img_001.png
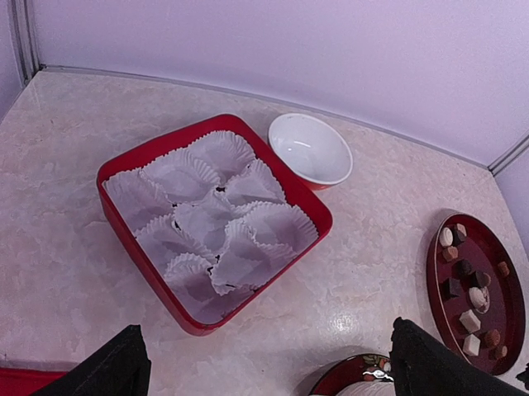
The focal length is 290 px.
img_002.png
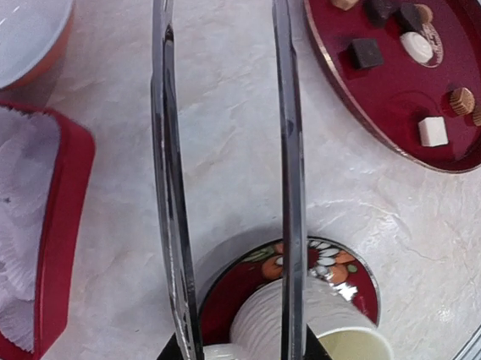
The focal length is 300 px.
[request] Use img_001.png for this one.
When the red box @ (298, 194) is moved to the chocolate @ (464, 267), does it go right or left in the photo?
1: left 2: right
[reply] 2: right
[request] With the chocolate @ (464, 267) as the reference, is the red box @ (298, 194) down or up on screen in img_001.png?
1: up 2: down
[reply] 1: up
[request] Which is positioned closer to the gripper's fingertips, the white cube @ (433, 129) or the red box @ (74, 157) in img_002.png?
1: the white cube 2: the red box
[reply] 2: the red box
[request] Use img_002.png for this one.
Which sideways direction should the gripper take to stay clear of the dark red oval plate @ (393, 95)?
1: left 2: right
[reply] 1: left
